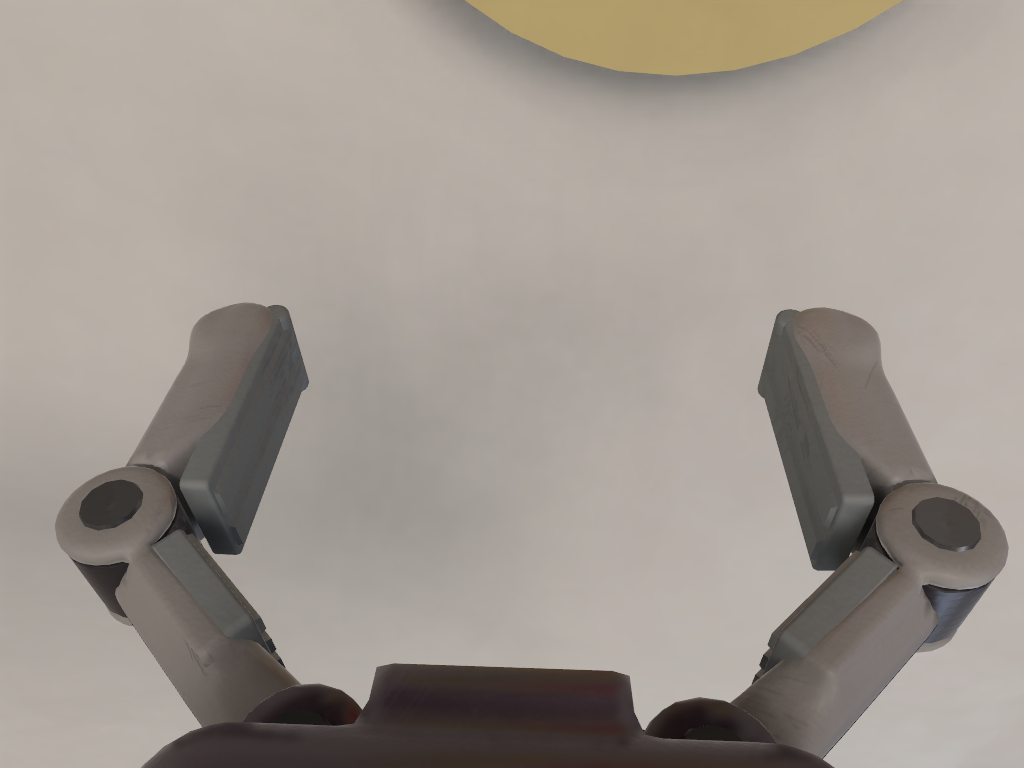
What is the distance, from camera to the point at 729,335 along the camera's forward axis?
239 millimetres

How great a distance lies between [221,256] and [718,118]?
5.54 inches

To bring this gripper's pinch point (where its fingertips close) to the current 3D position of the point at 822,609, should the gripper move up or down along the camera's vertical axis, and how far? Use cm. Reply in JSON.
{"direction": "down", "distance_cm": 2.9}

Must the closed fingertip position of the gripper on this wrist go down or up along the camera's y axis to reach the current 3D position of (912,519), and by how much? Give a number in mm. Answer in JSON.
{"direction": "down", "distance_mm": 21}

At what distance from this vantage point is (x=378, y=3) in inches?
6.95

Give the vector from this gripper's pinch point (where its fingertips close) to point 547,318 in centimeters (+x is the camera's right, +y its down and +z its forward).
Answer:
(0.8, -1.3, 11.8)

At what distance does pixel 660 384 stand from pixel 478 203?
0.086 meters

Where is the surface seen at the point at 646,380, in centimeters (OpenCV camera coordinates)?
(4.3, -0.1, 25.3)

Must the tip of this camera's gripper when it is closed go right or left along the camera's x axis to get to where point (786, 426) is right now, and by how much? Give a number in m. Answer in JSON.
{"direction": "right", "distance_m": 0.035}

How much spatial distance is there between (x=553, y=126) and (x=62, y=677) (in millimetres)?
412

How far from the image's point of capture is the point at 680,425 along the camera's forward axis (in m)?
0.267

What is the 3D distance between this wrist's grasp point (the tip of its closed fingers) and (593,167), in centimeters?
9.7

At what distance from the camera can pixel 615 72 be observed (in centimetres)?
18.5

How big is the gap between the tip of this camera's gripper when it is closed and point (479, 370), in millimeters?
135

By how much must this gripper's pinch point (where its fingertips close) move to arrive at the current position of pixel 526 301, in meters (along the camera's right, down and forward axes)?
(0.002, -0.018, 0.113)

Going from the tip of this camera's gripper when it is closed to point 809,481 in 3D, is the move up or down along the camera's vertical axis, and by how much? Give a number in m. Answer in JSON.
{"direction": "down", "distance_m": 0.018}

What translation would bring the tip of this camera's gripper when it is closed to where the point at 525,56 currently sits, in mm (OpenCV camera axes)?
(0, -69, 63)

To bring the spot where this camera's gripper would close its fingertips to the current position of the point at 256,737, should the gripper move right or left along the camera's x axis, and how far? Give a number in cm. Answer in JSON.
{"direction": "left", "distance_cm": 2.2}

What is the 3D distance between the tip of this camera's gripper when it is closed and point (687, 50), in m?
0.081

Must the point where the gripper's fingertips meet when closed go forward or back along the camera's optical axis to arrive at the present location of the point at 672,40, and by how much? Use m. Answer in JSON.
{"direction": "forward", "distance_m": 0.039}
